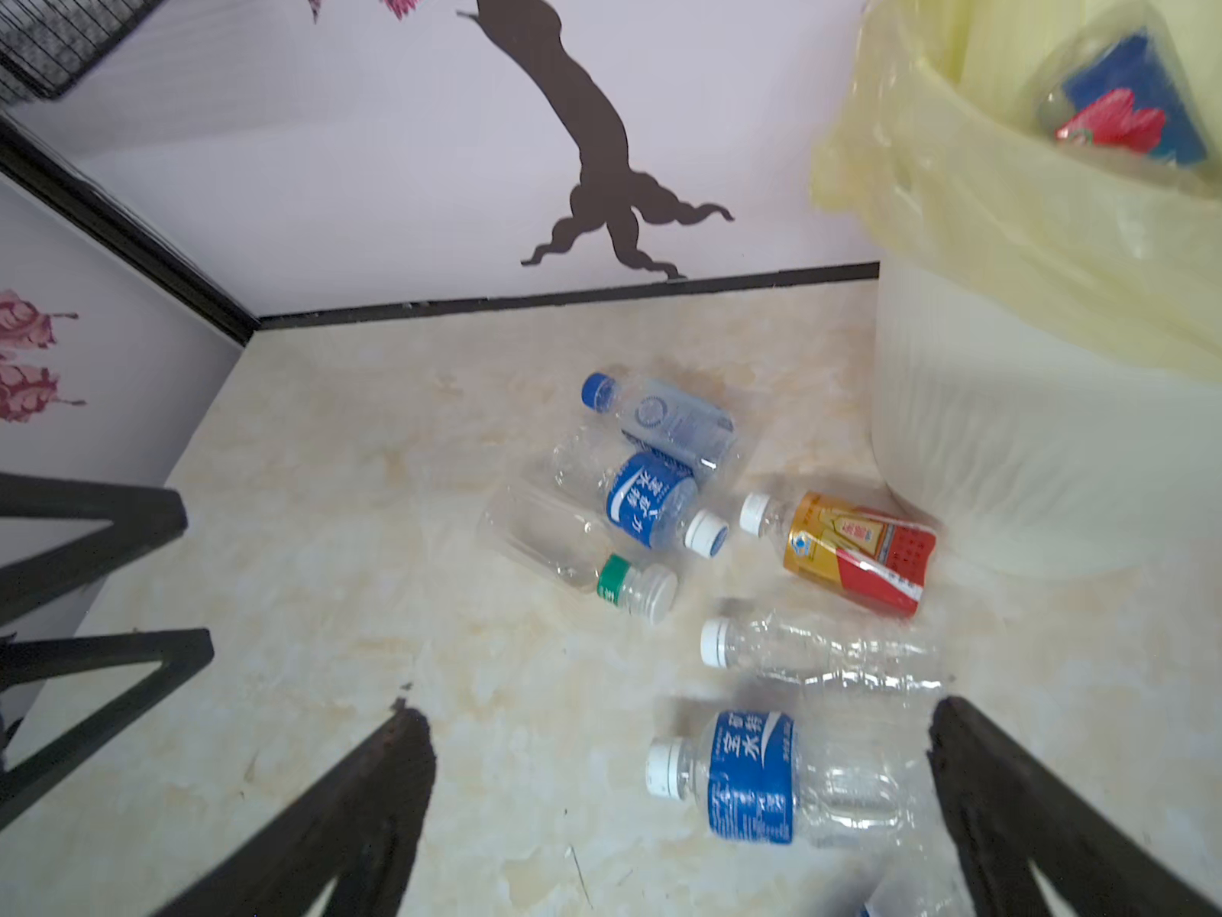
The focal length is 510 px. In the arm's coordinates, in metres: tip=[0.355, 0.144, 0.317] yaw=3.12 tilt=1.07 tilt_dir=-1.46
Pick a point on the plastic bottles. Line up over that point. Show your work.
Plastic bottles: pixel (748, 777)
Spot straight below the gripper: (773, 773)
Error right in the picture ≈ -0.014 m
Error up in the picture ≈ -0.001 m
Picture right, in the arm's axes = (cos(yaw), sin(yaw)) = (cos(3.12), sin(3.12)) = (-1.000, 0.022)
Picture up, in the arm's axes = (-sin(yaw), cos(yaw)) = (-0.022, -1.000)
Move = error right · picture right + error up · picture up = -0.014 · (-1.000, 0.022) + (-0.001) · (-0.022, -1.000) = (0.014, 0.001) m
Goal = tip + move = (0.355, 0.144) + (0.014, 0.001) = (0.369, 0.145) m
Distance to move = √(0.014² + 0.001²) = 0.014 m
Lined up to begin with (within 0.02 m)? 0.014 < 0.02, so yes
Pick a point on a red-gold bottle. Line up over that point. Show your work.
Red-gold bottle: pixel (848, 552)
Spot straight below the gripper: (773, 773)
Error right in the picture ≈ 0.062 m
Error up in the picture ≈ 0.116 m
Picture right, in the arm's axes = (cos(yaw), sin(yaw)) = (cos(3.12), sin(3.12)) = (-1.000, 0.022)
Picture up, in the arm's axes = (-sin(yaw), cos(yaw)) = (-0.022, -1.000)
Move = error right · picture right + error up · picture up = 0.062 · (-1.000, 0.022) + 0.116 · (-0.022, -1.000) = (-0.065, -0.115) m
Goal = tip + move = (0.355, 0.144) + (-0.065, -0.115) = (0.290, 0.029) m
Distance to move = √((-0.065)² + (-0.115)²) = 0.132 m
Lined up to begin with (within 0.02 m)? 0.132 ≥ 0.02, so no
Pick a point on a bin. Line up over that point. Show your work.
Bin: pixel (1039, 445)
Spot straight below the gripper: (773, 773)
Error right in the picture ≈ 0.138 m
Error up in the picture ≈ 0.111 m
Picture right, in the arm's axes = (cos(yaw), sin(yaw)) = (cos(3.12), sin(3.12)) = (-1.000, 0.022)
Picture up, in the arm's axes = (-sin(yaw), cos(yaw)) = (-0.022, -1.000)
Move = error right · picture right + error up · picture up = 0.138 · (-1.000, 0.022) + 0.111 · (-0.022, -1.000) = (-0.140, -0.108) m
Goal = tip + move = (0.355, 0.144) + (-0.140, -0.108) = (0.215, 0.036) m
Distance to move = √((-0.140)² + (-0.108)²) = 0.177 m
Lined up to begin with (within 0.02 m)? 0.177 ≥ 0.02, so no
